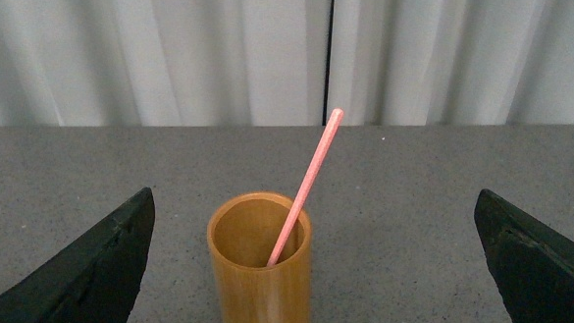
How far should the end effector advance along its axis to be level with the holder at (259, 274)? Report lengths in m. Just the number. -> 0.103
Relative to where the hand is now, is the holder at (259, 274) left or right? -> left
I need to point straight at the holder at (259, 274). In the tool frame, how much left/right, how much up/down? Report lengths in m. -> 0.019 left and 0.165 down
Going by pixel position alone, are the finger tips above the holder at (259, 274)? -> yes
